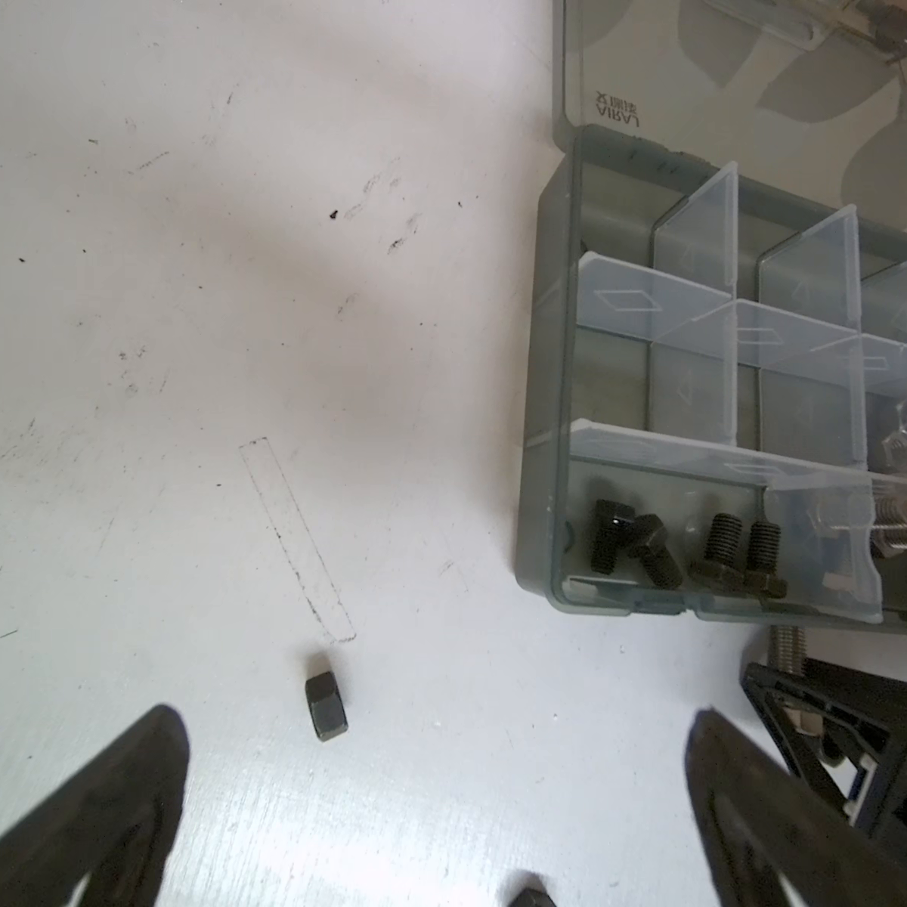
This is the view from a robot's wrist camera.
Prompt: If this photo were rotated 180 degrees, would the translucent grey plastic organizer case at (749, 323) end up right of centre? Format: JSON
Response: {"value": "no"}

Prompt: Which thirds line could the translucent grey plastic organizer case at (749, 323) reach without crossing the centre of the frame: right or left? Format: JSON
Response: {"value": "right"}

